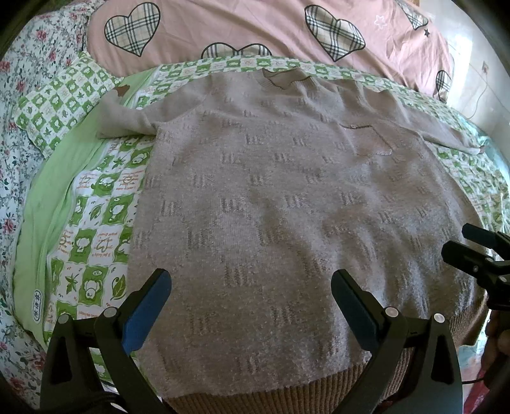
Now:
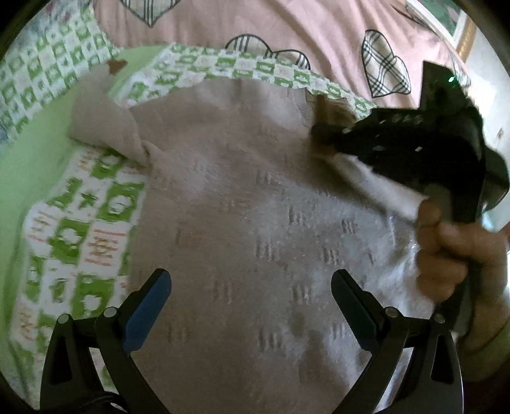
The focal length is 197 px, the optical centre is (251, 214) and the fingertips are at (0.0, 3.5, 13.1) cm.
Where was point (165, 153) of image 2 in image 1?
[164, 122]
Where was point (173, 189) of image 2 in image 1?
[170, 138]
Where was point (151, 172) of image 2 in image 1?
[157, 132]
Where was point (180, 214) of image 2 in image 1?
[174, 150]
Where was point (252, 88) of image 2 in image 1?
[219, 77]
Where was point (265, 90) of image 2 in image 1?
[228, 76]
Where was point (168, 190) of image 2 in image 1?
[167, 139]
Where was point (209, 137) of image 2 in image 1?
[192, 111]
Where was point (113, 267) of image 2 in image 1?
[134, 188]
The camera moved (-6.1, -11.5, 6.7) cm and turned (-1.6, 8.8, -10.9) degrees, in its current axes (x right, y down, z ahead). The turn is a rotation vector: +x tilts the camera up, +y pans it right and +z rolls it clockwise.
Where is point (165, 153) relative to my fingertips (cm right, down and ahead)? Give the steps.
Same point in image 1: (164, 122)
Lens distortion: too large to triangulate
Estimated depth ≈ 16.3 cm
Right of the camera ≈ -7.8 cm
Down from the camera ≈ -5.6 cm
From the fingertips = (right, down, depth) - fingertips = (-7.8, -5.6, 16.3) - (0.0, 3.5, 13.1) = (-7.8, -9.1, 3.2) cm
If I closed now, would that point be between the fingertips? no
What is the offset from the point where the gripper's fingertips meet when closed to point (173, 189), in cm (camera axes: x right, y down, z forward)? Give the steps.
Same point in image 1: (170, 138)
Lens distortion: too large to triangulate
Estimated depth ≈ 15.6 cm
Right of the camera ≈ -6.5 cm
Down from the camera ≈ -2.0 cm
From the fingertips = (right, down, depth) - fingertips = (-6.5, -2.0, 15.6) - (0.0, 3.5, 13.1) = (-6.5, -5.5, 2.5) cm
If I closed now, would that point be between the fingertips? no
